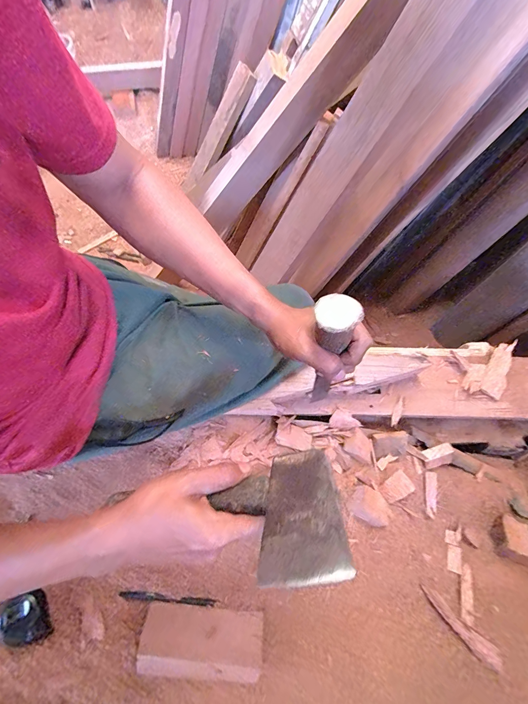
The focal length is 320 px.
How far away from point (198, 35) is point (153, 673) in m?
2.28

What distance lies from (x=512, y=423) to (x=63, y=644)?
918mm

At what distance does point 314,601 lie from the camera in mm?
514

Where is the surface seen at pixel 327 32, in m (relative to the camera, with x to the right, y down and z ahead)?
(0.225, -1.125, 1.125)

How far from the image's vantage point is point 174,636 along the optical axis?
0.46m

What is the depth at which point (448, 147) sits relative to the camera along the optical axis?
3.108 ft

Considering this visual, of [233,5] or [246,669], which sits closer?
[246,669]

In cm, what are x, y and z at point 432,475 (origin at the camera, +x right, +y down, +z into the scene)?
(34.0, 25.0, 64.7)

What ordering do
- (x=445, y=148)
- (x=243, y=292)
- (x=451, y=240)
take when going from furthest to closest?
(x=451, y=240)
(x=445, y=148)
(x=243, y=292)

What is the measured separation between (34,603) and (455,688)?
0.66 metres

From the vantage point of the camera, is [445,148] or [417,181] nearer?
[445,148]

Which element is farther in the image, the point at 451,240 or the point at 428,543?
the point at 451,240

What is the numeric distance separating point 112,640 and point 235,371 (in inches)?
16.69

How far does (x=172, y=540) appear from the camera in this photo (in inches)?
9.85

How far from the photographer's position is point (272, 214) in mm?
1174

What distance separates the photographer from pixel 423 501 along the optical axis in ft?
2.06

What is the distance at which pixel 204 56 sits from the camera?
161.6 cm

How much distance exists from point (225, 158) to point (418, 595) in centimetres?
146.6

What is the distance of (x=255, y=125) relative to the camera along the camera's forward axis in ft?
4.32

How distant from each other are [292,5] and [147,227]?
5.868 feet

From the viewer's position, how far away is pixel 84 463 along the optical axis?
55.0cm

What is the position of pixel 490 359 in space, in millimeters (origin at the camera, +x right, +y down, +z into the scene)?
(465, 15, 655)

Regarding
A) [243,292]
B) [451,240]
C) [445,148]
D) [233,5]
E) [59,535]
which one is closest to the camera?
[59,535]
